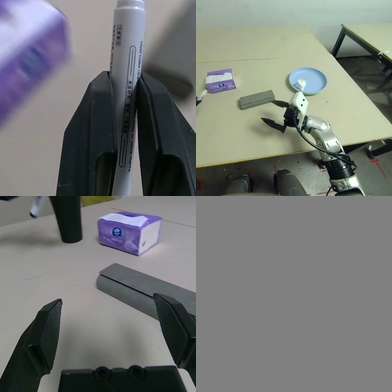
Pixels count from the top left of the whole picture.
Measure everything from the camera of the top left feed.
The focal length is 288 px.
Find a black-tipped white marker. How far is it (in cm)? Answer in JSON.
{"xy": [124, 67], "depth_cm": 11.6}
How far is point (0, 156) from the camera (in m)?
0.251
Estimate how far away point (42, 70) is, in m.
0.288
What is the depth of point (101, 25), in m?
0.370
